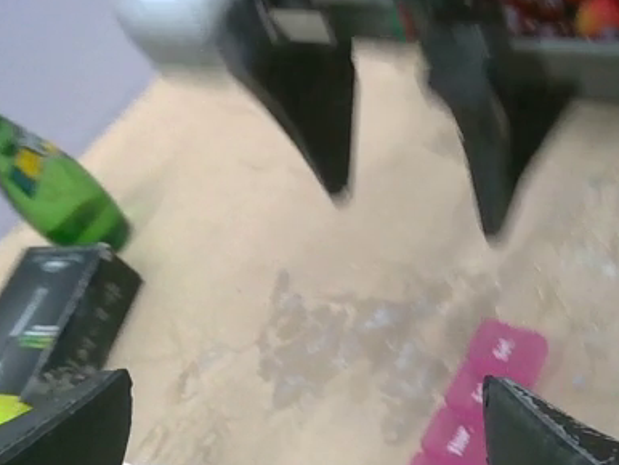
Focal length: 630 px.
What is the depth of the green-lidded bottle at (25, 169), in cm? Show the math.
Actual size ≈ 5.3 cm
Edges: (4, 191), (51, 143)
Size in the image = √((51 − 4)² + (191 − 143)²) = 67 px
Depth = focal length × actual size / size in the image = 630 × 5.3 / 67 = 49.8 cm
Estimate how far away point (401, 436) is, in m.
0.363
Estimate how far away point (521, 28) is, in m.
0.451
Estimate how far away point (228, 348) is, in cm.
45.2
